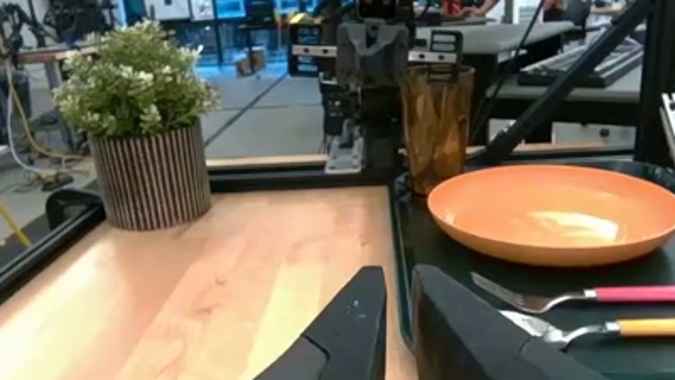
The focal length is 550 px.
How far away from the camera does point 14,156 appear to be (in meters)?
3.871

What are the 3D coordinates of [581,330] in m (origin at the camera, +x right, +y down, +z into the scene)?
(0.178, 0.103, 0.392)

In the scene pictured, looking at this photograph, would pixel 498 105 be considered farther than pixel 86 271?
Yes

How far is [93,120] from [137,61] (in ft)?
0.265

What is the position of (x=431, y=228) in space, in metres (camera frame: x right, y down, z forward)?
(0.102, 0.043, 0.595)

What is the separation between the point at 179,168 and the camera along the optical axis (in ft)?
2.138

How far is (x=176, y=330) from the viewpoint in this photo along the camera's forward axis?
0.446 m

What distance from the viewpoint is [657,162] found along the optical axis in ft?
2.327

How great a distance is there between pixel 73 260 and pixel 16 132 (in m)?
4.468

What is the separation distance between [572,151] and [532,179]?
6.79 inches

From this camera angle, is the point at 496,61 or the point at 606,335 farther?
the point at 496,61

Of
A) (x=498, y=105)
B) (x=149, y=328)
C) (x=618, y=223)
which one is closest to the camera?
(x=149, y=328)

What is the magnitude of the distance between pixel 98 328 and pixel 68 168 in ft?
12.404

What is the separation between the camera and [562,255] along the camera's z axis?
0.460 metres

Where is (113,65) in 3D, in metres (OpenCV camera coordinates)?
(-0.241, -0.134, 0.596)

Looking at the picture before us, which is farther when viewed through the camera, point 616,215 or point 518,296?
point 616,215

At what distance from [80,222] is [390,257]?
379mm

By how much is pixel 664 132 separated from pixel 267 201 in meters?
0.522

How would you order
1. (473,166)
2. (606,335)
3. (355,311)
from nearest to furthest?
(355,311), (606,335), (473,166)

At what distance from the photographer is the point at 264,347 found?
41.3 centimetres

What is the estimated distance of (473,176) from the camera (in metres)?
0.658

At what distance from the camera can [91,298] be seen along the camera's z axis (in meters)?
0.507

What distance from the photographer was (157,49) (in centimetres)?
62.5
